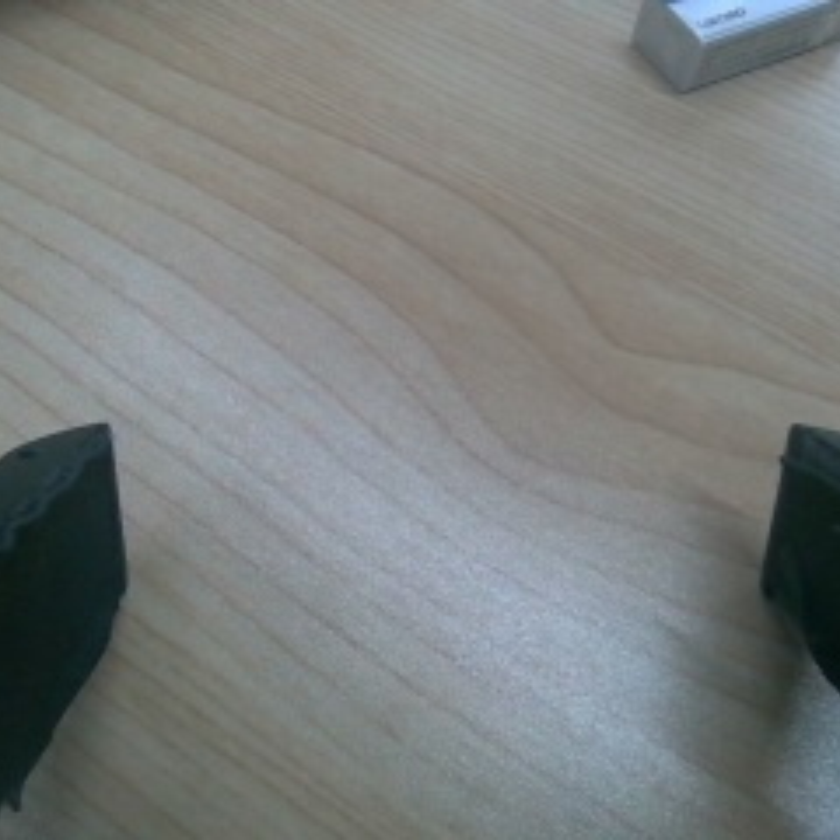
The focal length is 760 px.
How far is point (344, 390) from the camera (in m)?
0.113
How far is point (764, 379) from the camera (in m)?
0.114
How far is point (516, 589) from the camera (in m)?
0.099
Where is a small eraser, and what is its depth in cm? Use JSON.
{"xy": [705, 40], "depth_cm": 13.4}
